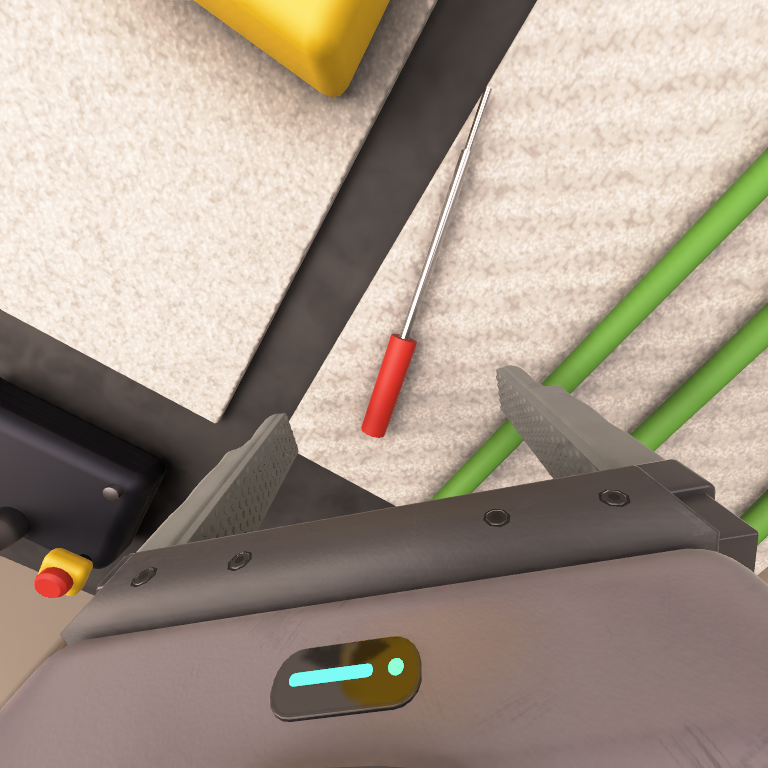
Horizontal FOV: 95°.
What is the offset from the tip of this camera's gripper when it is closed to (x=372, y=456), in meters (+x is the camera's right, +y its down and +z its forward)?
(-0.012, 0.035, 0.054)

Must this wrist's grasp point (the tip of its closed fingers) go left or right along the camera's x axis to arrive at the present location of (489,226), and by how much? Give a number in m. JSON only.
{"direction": "right", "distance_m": 0.053}

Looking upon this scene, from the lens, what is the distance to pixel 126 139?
18.2 cm

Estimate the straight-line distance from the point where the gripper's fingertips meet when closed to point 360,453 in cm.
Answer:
6.6

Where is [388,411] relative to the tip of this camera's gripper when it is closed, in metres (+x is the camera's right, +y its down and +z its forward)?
(-0.002, 0.002, 0.027)

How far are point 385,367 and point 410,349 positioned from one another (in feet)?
0.06

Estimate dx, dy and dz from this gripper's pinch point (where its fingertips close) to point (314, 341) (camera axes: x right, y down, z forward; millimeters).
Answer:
(-49, -42, 37)

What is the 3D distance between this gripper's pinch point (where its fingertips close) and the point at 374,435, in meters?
0.04

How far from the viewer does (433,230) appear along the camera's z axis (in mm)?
193

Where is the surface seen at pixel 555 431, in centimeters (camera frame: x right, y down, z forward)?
(5.5, 1.5, 11.2)

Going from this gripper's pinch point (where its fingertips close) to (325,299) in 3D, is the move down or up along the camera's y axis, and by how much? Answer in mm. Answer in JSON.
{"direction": "up", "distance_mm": 66}

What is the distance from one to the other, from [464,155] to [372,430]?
154 mm

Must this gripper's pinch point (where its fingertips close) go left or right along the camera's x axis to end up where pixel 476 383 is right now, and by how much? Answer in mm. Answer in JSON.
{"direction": "right", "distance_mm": 54}

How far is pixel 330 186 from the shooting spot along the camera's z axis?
0.613 feet

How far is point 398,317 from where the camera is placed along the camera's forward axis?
208 millimetres

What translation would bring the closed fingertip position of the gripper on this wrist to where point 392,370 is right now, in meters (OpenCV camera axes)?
(0.000, -0.022, 0.018)

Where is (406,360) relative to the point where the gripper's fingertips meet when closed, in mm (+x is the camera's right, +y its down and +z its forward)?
(8, -28, 17)

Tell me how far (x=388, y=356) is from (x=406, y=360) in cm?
1.1

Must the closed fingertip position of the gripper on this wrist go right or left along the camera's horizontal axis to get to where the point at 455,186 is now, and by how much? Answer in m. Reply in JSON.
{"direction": "right", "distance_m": 0.031}

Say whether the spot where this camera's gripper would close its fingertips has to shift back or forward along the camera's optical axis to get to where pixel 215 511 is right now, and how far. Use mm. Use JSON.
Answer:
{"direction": "back", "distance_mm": 73}
